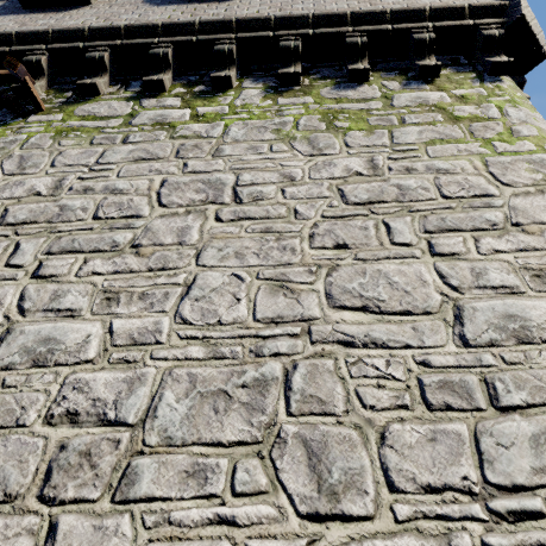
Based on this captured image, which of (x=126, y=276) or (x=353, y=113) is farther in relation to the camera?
(x=353, y=113)

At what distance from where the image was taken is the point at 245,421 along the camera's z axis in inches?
95.2

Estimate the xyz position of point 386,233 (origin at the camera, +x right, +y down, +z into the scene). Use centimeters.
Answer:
(104, -35, 342)

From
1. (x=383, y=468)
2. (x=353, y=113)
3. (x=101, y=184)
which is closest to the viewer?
(x=383, y=468)

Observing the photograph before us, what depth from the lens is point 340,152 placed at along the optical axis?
4.38 meters

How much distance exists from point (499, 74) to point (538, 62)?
3.91 ft

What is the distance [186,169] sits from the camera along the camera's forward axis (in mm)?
4454

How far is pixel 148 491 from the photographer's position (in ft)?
7.26

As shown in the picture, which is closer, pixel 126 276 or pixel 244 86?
pixel 126 276

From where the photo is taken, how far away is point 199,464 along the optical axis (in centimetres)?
228

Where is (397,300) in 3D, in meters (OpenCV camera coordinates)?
(0.99, 0.22, 2.91)

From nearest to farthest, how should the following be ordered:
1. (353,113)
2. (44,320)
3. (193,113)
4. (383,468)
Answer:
(383,468) < (44,320) < (353,113) < (193,113)

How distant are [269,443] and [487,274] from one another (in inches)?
85.0

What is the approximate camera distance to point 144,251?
142 inches

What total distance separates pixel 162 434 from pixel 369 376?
4.57 feet

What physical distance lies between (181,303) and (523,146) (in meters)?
4.03

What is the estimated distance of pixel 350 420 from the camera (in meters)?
2.34

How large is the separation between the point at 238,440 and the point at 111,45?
6.49 m

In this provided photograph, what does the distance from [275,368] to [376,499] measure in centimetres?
102

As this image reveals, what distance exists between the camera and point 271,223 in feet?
12.1

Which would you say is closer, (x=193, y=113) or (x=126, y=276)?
(x=126, y=276)

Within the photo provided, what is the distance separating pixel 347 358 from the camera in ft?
8.62

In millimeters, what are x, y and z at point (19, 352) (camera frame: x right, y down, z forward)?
(-1888, 606, 2990)
